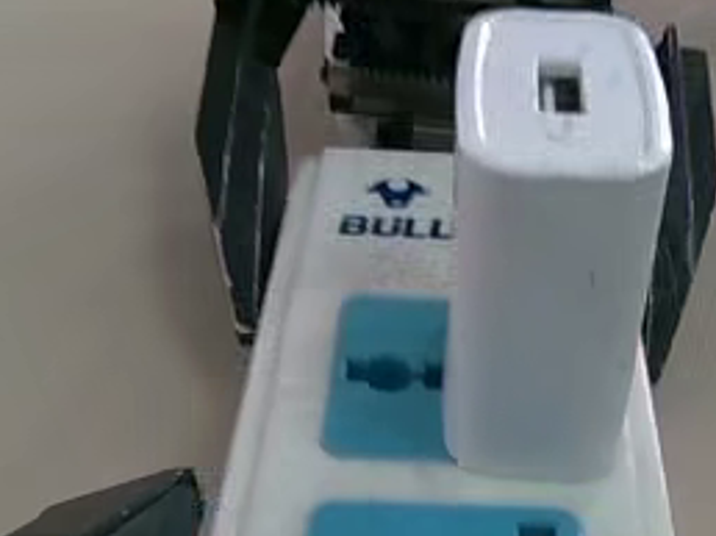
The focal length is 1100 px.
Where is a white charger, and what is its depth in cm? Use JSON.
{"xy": [564, 143], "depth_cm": 10.7}
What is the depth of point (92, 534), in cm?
8.1
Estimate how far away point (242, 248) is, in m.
0.192
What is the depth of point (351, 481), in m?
0.132
